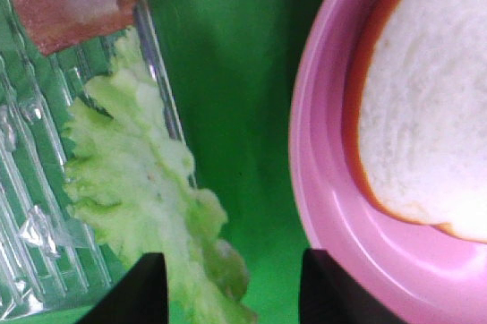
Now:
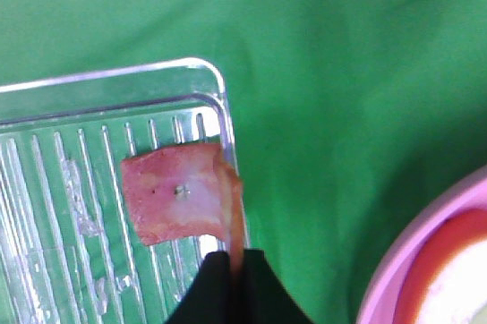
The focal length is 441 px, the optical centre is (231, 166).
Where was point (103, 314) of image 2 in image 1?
[13, 151]
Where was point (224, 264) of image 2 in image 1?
on the gripper
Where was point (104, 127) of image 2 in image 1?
out of view
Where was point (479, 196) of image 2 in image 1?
out of view
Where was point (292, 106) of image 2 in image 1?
out of view
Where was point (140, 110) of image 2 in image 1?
out of view
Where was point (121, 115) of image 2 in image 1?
out of view
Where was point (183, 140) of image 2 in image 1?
out of view
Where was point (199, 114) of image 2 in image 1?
out of view
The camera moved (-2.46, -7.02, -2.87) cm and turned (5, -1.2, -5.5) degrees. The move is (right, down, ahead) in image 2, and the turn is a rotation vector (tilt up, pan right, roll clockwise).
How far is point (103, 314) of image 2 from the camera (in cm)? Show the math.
In image 1: (13, 151)
Lens distortion: small
Without the rotation = (13, 151) rotated by (-5, 1.2, 5.5) degrees = (25, 169)
Parallax in y = 169 − 314 = -145 px
Pixels from centre = 169 − 166 = 3 px
Depth = (focal length × move down − pixels from centre × move ahead) ÷ parallax = (441 × (-7.02) − 3 × (-2.87)) ÷ (-145) = (-3095.82 − (-8.61)) ÷ (-145) = -3087.21 ÷ (-145) = 21.3 cm
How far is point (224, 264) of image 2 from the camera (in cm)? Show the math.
In image 1: it moves with the camera, so can't triangulate
Depth ≈ 10.6 cm
